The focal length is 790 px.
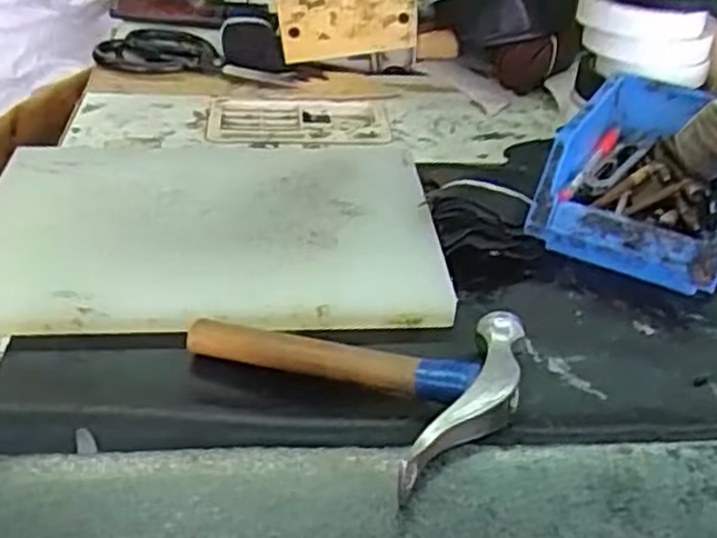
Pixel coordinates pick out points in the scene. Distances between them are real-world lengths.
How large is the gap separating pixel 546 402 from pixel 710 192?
203mm

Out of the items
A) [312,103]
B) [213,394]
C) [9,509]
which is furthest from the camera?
[312,103]

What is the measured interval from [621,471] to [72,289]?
302 mm

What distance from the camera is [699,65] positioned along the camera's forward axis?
2.009ft

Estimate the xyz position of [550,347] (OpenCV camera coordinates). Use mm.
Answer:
(110, 45, 453)

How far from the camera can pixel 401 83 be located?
2.371 feet

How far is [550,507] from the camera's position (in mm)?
341

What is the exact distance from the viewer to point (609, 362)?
44.3 centimetres

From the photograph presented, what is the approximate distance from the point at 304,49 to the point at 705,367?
1.450ft

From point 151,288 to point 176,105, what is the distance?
26.1cm

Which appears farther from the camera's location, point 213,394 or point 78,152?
point 78,152

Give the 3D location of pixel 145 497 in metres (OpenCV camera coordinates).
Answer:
(-0.091, 0.097, 0.334)

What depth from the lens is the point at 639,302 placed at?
1.568 feet

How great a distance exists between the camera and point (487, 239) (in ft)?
1.628

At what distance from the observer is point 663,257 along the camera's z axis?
0.475 meters

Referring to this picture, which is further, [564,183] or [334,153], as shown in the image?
[334,153]

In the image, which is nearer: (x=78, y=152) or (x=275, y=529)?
(x=275, y=529)

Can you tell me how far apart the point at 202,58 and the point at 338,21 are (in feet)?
0.423

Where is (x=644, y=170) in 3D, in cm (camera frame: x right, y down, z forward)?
(19.7, -6.8, 54.5)

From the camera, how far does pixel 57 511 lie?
1.069 ft

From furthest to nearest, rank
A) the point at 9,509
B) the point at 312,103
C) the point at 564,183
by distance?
the point at 312,103
the point at 564,183
the point at 9,509

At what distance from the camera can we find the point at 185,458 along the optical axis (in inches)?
13.89

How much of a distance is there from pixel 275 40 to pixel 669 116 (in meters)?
0.351
